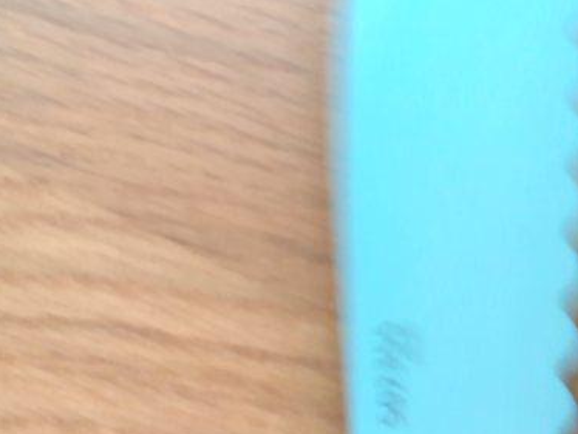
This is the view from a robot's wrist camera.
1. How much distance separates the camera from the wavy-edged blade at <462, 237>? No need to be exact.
approx. 13 cm
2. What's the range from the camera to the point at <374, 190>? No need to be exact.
approx. 13 cm
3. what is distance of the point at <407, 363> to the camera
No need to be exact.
approx. 13 cm
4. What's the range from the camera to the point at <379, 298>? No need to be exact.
approx. 13 cm
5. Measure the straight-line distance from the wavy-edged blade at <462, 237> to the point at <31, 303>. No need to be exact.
approx. 6 cm
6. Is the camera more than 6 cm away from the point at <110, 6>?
yes
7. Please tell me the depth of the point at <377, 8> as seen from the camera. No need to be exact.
approx. 13 cm
